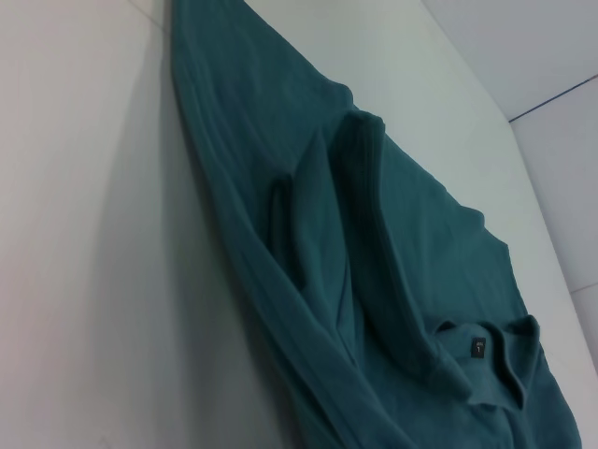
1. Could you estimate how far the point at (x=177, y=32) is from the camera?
32.9 cm.
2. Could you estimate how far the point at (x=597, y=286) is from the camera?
93.7 cm.
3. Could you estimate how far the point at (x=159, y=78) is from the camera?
30.4 cm.
